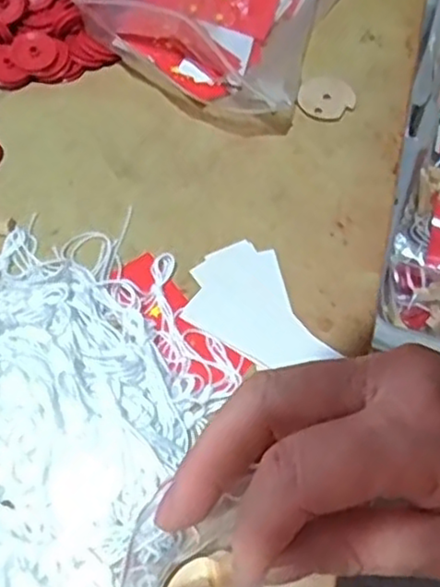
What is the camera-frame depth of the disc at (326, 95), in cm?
45.8
